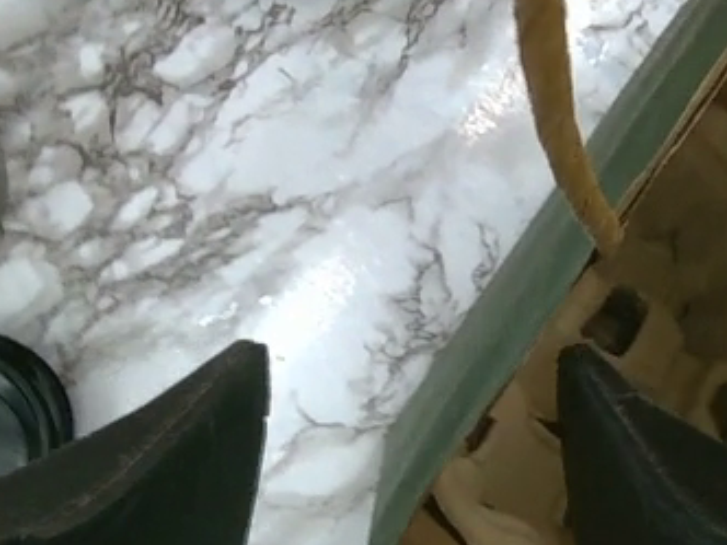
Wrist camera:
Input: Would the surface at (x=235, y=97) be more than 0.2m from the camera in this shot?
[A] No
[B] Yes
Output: B
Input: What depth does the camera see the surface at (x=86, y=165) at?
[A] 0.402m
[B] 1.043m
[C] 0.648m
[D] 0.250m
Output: A
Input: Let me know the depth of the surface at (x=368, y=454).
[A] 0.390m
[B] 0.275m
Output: A
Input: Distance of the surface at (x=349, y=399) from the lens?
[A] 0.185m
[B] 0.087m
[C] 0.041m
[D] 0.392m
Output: D
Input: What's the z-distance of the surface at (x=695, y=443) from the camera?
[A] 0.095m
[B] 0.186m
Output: A
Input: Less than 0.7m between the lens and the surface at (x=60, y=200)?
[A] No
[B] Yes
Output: B
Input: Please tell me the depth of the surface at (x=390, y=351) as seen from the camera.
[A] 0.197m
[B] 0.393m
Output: B
